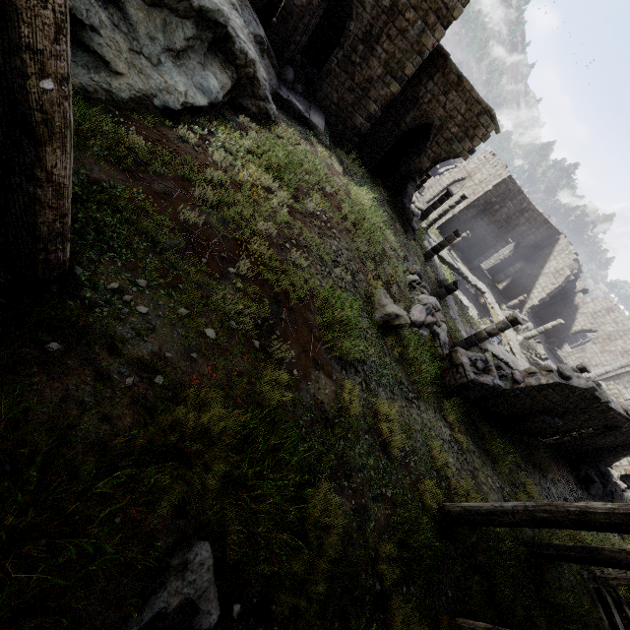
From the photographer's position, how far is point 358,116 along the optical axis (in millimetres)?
15820

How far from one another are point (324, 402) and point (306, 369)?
2.14ft

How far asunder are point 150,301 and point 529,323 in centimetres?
3266

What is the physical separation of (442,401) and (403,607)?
700 cm

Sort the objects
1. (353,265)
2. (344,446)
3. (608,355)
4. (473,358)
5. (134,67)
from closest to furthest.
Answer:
(344,446), (134,67), (353,265), (473,358), (608,355)

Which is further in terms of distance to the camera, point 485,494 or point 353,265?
point 485,494

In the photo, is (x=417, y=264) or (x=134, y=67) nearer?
(x=134, y=67)

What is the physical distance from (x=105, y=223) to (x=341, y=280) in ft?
18.1

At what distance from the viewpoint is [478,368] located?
11422 millimetres

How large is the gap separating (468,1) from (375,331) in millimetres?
14491

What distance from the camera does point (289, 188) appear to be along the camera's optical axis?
834 centimetres

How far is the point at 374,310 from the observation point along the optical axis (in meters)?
9.12

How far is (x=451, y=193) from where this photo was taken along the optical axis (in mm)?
19922

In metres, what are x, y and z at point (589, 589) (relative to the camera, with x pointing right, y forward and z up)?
(9.34, 10.73, -9.34)

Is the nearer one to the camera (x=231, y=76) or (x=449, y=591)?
(x=449, y=591)

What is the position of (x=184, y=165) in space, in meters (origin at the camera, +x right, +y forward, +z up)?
(-2.31, 5.58, 2.64)

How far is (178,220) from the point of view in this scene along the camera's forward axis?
482cm

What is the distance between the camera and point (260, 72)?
1005cm

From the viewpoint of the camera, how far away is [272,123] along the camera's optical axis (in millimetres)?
11328

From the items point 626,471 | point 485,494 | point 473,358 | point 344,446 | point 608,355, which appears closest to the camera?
point 344,446

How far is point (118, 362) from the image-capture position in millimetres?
2992

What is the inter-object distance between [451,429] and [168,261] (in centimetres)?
1014

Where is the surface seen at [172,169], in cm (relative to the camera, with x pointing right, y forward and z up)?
(-245, 543, 250)
